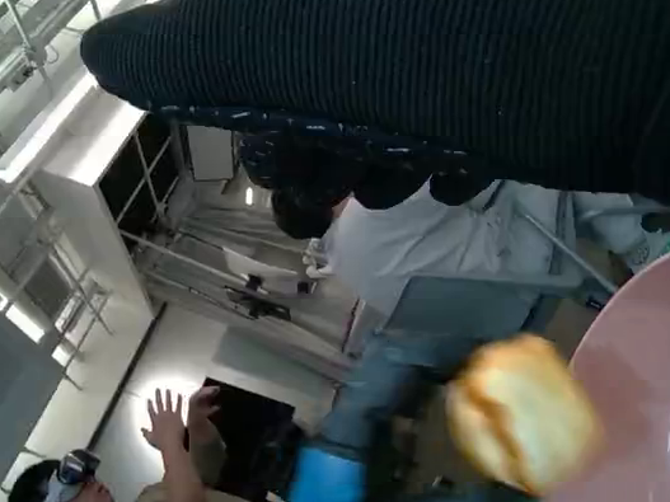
Of the pair the point at <277, 486> and the point at <121, 395>, the one farther out is the point at <121, 395>.
With the point at <397, 294> set to zero depth, the point at <191, 198> sits at 3.66 meters.
Of the two, the point at <509, 226> and the point at <586, 481>, the farther is the point at <509, 226>.
The point at <239, 336> is at a depth of 4.40 meters.
